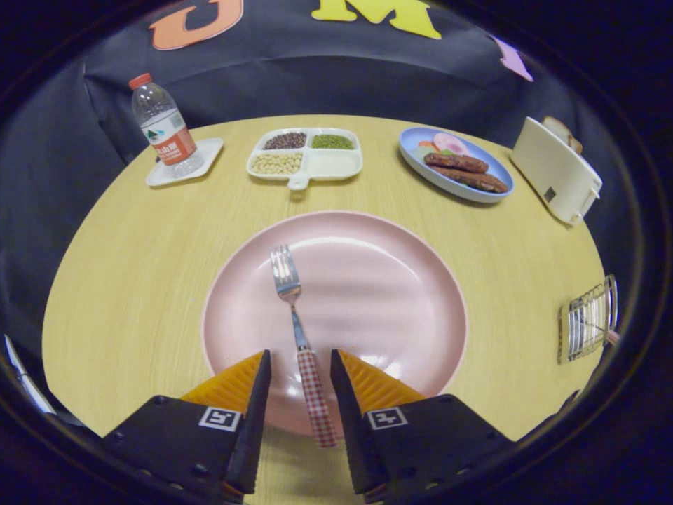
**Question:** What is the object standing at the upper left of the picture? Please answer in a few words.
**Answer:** A plastic bottle with a red cap

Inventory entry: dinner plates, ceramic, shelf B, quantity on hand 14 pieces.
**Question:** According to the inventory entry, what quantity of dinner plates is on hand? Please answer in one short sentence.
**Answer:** The quantity of dinner plates on hand is 14 pieces.

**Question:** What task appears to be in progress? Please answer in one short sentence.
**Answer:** The gripper appears to be picking up or placing a piece of cutlery at the table.

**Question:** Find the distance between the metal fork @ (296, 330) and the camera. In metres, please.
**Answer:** About 0.159 m.

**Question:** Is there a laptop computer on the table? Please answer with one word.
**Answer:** No

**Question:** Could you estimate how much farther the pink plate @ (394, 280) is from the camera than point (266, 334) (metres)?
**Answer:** Something like 0.033 m.

